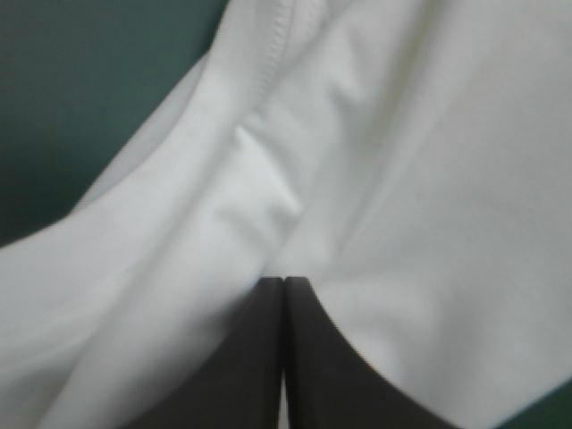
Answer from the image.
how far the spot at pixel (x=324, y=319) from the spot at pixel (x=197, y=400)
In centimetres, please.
3.5 cm

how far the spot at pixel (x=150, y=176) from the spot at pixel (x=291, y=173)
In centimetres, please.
4.1 cm

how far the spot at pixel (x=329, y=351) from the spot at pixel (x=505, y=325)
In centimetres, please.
11.1 cm

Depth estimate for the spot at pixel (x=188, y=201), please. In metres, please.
0.124 m

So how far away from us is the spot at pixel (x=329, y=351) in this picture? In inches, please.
3.2 in

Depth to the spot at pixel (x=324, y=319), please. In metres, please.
0.092 m

